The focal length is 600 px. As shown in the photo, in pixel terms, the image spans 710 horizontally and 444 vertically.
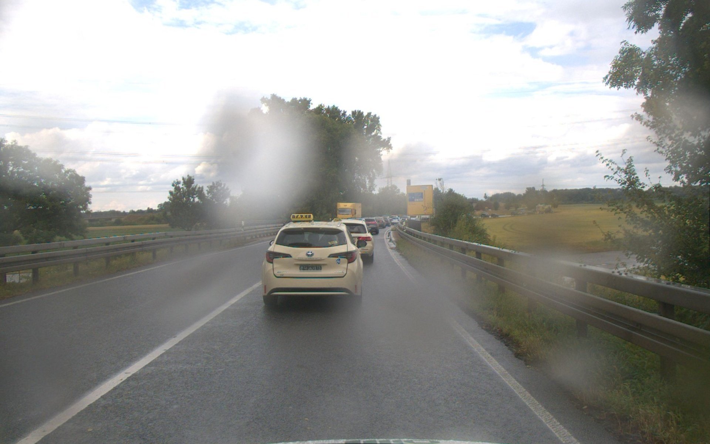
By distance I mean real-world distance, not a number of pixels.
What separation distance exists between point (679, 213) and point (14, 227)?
48.2m

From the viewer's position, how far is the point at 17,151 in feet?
156

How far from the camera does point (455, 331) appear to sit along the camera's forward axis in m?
8.19

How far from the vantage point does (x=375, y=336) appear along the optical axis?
7856 millimetres

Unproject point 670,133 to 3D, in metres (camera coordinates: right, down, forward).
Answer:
(4.36, -1.13, 8.40)

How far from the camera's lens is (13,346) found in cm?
713

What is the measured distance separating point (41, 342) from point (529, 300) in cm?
691

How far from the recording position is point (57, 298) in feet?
37.5

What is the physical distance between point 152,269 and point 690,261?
1424 cm

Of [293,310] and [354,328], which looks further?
[293,310]

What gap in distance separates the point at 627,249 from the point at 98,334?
7.65 meters

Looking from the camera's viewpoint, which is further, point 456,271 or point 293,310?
point 456,271

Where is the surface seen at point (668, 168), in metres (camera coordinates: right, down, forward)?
(4.77, -0.74, 9.27)

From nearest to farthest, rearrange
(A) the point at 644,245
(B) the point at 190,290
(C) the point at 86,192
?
(A) the point at 644,245 < (B) the point at 190,290 < (C) the point at 86,192

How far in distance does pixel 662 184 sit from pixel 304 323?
5954 millimetres

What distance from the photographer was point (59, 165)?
165 feet

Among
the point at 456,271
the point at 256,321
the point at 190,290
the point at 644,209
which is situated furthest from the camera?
the point at 456,271

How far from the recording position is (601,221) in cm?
924

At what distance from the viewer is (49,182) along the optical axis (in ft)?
163

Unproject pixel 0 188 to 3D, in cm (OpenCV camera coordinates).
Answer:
(-2711, -211, 4489)

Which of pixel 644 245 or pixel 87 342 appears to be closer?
pixel 87 342

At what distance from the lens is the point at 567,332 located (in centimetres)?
752

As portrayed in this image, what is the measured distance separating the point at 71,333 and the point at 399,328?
4442 mm
